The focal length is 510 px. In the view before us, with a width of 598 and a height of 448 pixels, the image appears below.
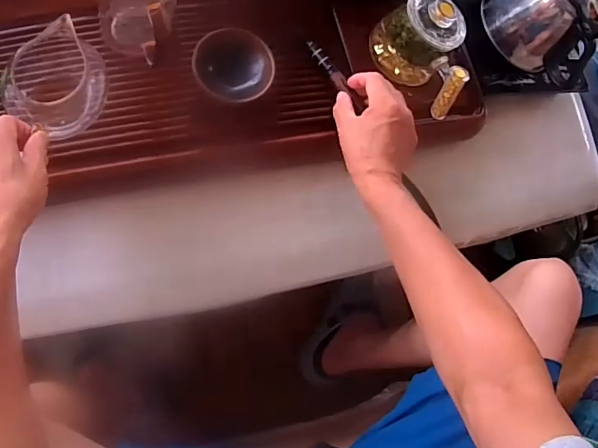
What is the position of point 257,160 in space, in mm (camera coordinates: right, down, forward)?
(-44, -69, 549)

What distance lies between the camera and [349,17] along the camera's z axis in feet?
1.993

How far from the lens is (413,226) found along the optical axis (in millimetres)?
452

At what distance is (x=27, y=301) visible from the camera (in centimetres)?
46.6

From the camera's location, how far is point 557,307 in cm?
55.6

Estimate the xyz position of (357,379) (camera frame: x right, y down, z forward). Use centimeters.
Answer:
(11.9, 30.2, 95.9)

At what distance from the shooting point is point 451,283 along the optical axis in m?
0.418

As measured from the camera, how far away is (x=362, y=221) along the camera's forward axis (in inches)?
22.85

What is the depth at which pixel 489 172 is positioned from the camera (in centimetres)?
67.6

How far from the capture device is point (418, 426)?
0.593m

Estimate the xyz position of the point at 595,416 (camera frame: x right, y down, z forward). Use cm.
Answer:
(44.1, 28.0, 61.4)

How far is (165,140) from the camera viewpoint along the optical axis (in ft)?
1.732
